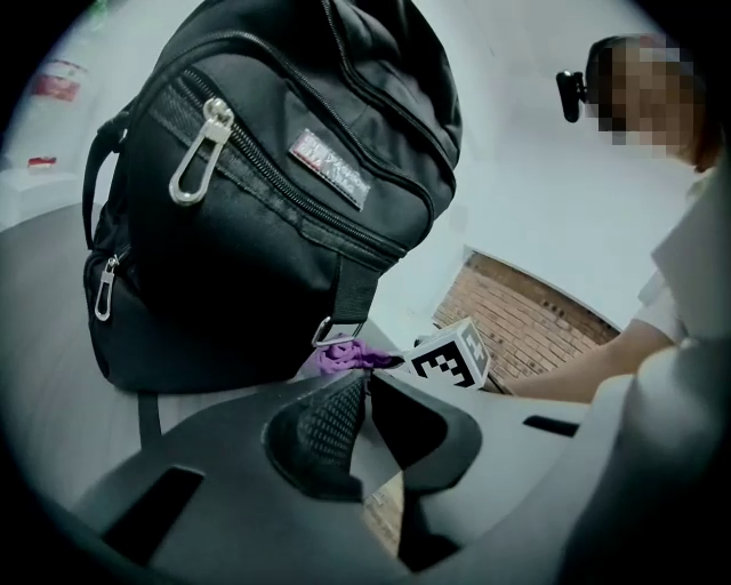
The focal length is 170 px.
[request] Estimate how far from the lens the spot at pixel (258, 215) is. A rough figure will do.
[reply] Approximately 0.07 meters
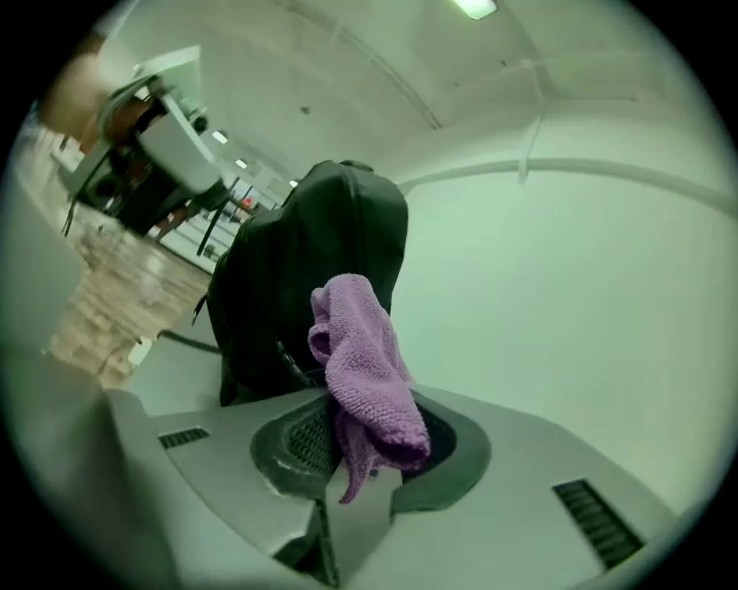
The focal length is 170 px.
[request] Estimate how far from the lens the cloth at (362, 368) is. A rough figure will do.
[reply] Approximately 0.08 meters
